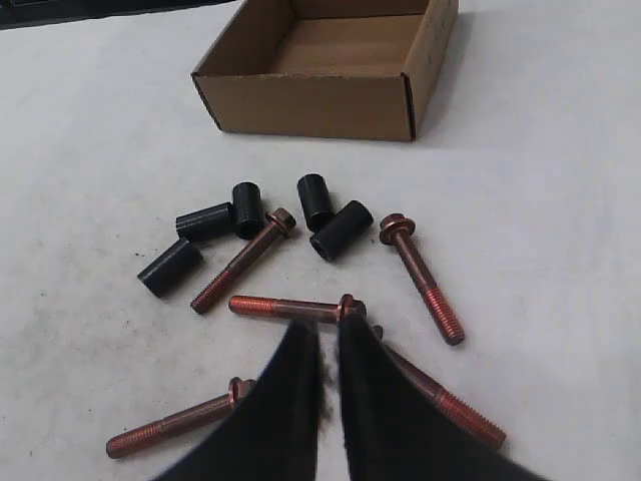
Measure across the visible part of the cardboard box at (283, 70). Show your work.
True size ≈ 16.5 cm
Edge pixels: (195, 70), (439, 70)
Apparent size = 439 − 195 = 244 px
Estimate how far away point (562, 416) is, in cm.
20.4
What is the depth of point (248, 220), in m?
0.285
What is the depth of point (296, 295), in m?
0.267
